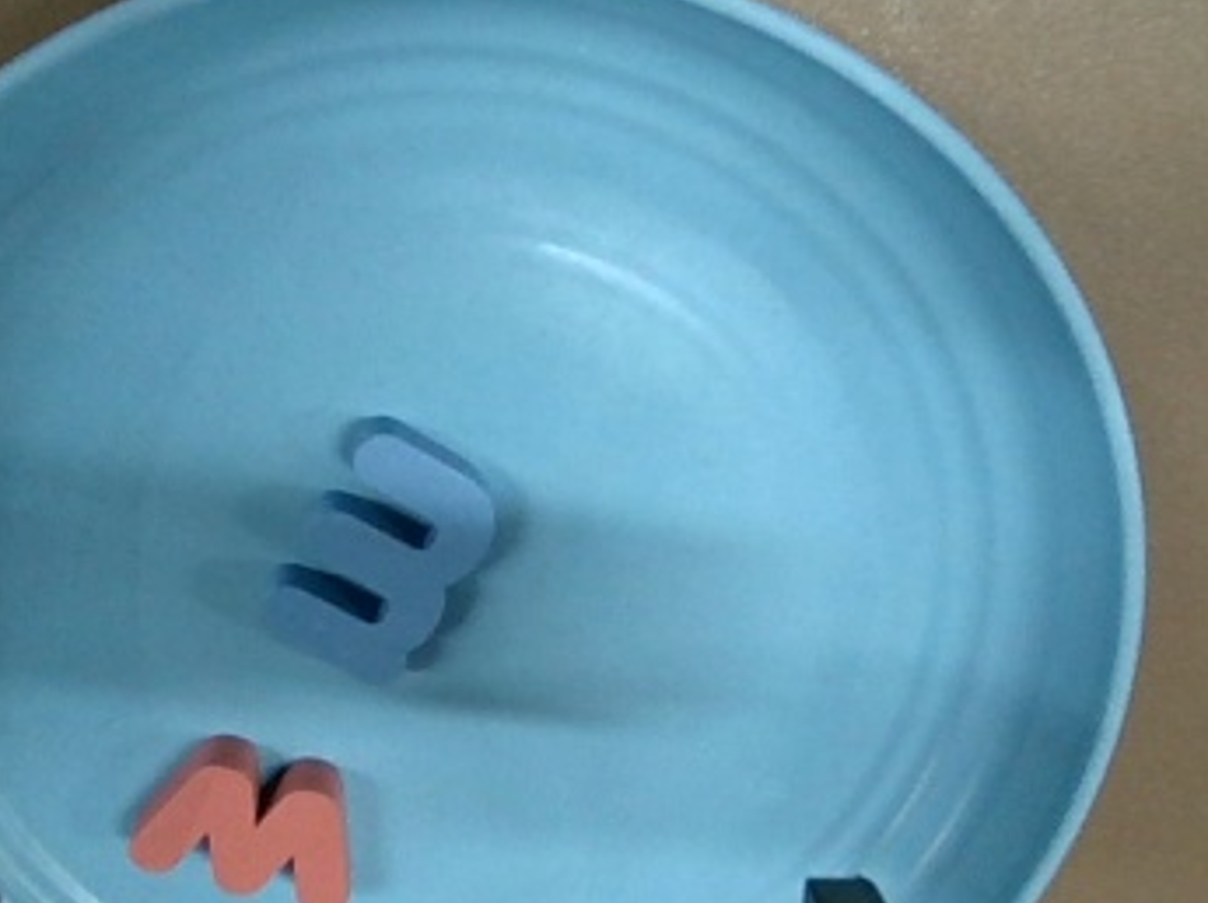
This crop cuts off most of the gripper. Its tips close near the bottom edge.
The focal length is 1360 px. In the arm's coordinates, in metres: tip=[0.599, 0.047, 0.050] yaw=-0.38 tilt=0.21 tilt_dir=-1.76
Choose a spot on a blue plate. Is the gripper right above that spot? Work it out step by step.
Blue plate: pixel (982, 442)
Where the gripper would land: (412, 688)
Offset right in the picture ≈ 0.085 m
Offset up in the picture ≈ 0.039 m
Picture right, in the arm's axes = (cos(yaw), sin(yaw)) = (cos(-0.38), sin(-0.38)) = (0.929, -0.371)
Picture up, in the arm's axes = (-sin(yaw), cos(yaw)) = (0.371, 0.929)
Move = offset right * picture right + offset up * picture up = 0.085 * (0.929, -0.371) + 0.039 * (0.371, 0.929) = (0.093, 0.005) m
New position = tip + move = (0.599, 0.047) + (0.093, 0.005) = (0.692, 0.052) m
Distance to move = sqrt(0.093^2 + 0.005^2) = 0.093 m
Lined up (within 0.02 m)? 0.093 >= 0.02, so no
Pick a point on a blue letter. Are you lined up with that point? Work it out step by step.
Blue letter: pixel (390, 554)
Where the gripper would land: (412, 688)
Offset right in the picture ≈ -0.003 m
Offset up in the picture ≈ 0.026 m
Picture right, in the arm's axes = (cos(yaw), sin(yaw)) = (cos(-0.38), sin(-0.38)) = (0.929, -0.371)
Picture up, in the arm's axes = (-sin(yaw), cos(yaw)) = (0.371, 0.929)
Move = offset right * picture right + offset up * picture up = -0.003 * (0.929, -0.371) + 0.026 * (0.371, 0.929) = (0.007, 0.025) m
New position = tip + move = (0.599, 0.047) + (0.007, 0.025) = (0.606, 0.072) m
Distance to move = sqrt(0.007^2 + 0.025^2) = 0.026 m
Lined up (within 0.02 m)? 0.026 >= 0.02, so no
